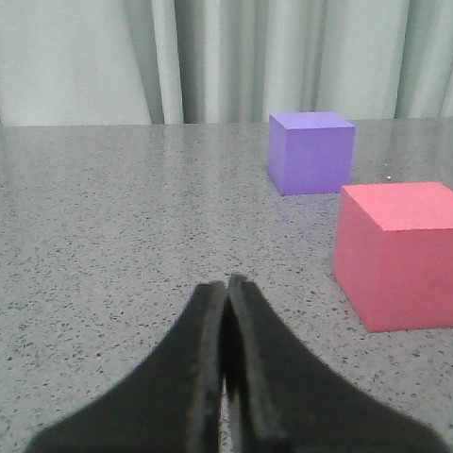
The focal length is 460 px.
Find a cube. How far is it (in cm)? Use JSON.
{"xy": [415, 255], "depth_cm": 22.3}
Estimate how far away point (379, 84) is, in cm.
65.9
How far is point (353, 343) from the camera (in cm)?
23.2
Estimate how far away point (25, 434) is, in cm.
18.3
